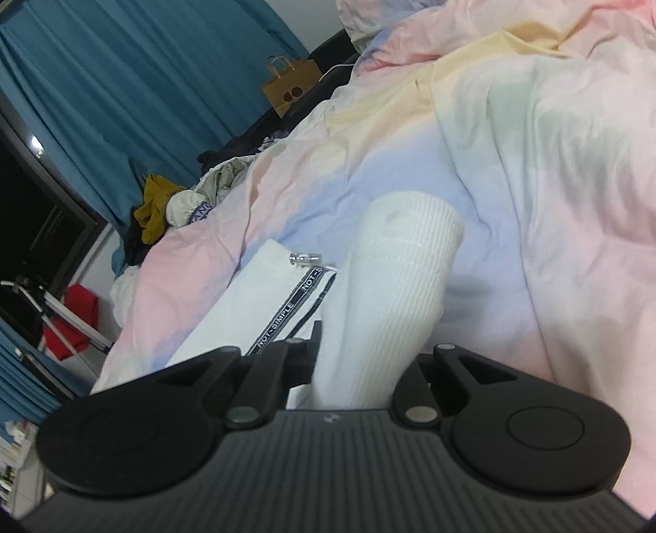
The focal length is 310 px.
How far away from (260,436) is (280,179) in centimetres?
39.8

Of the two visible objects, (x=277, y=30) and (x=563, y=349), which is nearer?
(x=563, y=349)

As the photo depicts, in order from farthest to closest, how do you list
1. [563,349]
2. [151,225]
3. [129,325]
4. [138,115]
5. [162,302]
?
1. [138,115]
2. [151,225]
3. [129,325]
4. [162,302]
5. [563,349]

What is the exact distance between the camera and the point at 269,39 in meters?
1.453

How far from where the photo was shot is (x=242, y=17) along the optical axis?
1.324m

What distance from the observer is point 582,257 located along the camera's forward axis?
0.423ft

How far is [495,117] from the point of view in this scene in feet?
0.704

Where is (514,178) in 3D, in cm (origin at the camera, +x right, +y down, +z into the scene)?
(12.8, -5.7, 18.7)

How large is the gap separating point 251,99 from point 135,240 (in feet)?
3.190

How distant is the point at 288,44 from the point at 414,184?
177.4 cm

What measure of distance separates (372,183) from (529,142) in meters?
0.154

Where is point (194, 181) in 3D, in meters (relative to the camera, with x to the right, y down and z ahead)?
(-0.714, -0.393, 1.423)

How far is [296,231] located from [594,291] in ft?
0.911

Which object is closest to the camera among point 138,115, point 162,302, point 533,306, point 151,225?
point 533,306

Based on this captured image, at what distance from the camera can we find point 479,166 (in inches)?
8.60

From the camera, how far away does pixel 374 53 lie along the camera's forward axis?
592 mm

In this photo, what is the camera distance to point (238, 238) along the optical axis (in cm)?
38.5

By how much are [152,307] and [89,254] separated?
1.319m

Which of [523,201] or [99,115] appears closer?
[523,201]

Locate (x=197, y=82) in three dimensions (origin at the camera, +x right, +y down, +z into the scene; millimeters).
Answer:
(-723, -924, 1310)

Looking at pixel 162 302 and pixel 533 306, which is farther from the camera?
pixel 162 302

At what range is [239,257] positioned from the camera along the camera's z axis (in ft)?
1.197

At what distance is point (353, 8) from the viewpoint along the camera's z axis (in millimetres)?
680
